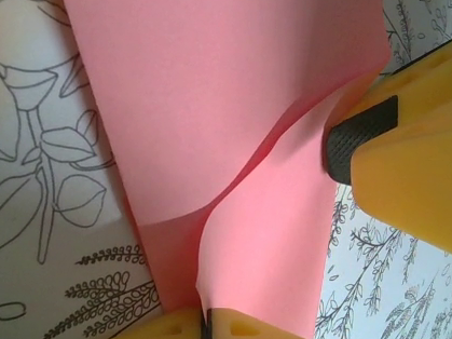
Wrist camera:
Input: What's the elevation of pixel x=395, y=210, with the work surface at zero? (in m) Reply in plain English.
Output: It's 0.029 m up.
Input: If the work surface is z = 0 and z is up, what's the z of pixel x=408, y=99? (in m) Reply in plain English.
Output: Its height is 0.018 m.
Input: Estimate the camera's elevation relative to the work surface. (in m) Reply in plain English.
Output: It's 0.064 m up.
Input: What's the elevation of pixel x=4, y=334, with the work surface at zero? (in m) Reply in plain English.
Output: It's 0.000 m up.
